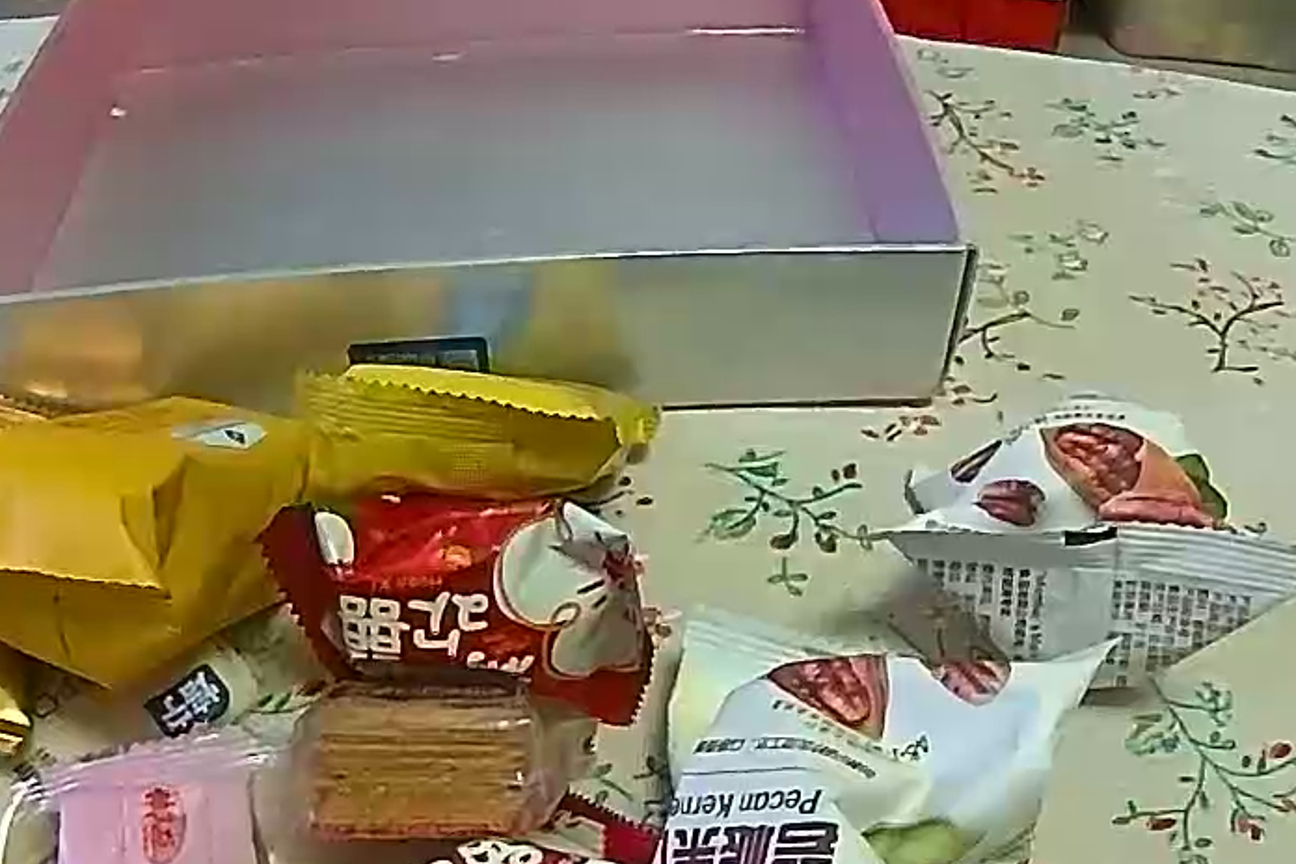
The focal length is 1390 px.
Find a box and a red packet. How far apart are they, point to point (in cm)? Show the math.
Box: at (615, 153), depth ≈ 39.1 cm
Red packet: at (408, 591), depth ≈ 23.0 cm
Offset across the image ≈ 13.4 cm
Depth offset = 39.1 - 23.0 = 16.1 cm
Straight-line distance = √(offset across the image² + depth offset²) = √(13.4² + 16.1²) = 20.9 cm
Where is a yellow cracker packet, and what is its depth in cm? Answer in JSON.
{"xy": [449, 431], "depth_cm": 23.3}
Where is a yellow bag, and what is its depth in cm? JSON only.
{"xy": [99, 540], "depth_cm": 19.7}
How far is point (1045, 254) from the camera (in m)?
0.383
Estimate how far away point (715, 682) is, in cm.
25.1
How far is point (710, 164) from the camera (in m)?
0.392
